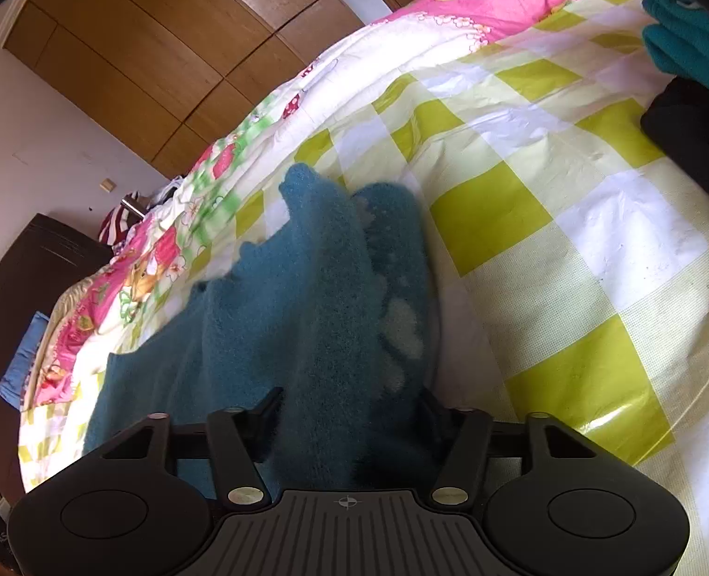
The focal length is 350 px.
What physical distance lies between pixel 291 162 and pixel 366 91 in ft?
0.395

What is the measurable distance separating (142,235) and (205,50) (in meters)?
1.267

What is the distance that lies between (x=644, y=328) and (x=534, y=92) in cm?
19.1

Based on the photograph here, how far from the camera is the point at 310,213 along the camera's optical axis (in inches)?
6.93

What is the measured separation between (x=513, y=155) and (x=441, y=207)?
0.177 ft

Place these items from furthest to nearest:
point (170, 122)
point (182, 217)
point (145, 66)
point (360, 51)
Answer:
1. point (170, 122)
2. point (145, 66)
3. point (182, 217)
4. point (360, 51)

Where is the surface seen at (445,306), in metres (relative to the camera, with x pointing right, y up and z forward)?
(0.041, -0.008, 0.156)

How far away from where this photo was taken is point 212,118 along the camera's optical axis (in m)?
1.893

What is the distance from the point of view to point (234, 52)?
160.5cm

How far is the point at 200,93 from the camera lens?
5.750 feet

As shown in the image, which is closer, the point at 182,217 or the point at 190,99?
the point at 182,217

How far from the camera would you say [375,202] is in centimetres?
19.1

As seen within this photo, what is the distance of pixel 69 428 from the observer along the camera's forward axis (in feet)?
1.850

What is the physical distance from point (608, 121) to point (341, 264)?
17.5 centimetres

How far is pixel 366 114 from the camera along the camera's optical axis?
0.325 m

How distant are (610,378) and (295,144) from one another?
40.7 centimetres

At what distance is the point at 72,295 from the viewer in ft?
3.214

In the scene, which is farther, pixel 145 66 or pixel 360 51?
pixel 145 66

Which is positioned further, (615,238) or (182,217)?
(182,217)

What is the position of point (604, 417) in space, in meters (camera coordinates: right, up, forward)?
(0.086, -0.042, 0.091)

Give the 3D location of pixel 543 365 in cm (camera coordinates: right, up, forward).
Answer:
(7.1, -2.8, 11.5)

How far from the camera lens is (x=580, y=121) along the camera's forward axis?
0.158 meters

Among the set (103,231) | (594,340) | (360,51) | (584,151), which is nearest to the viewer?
(594,340)
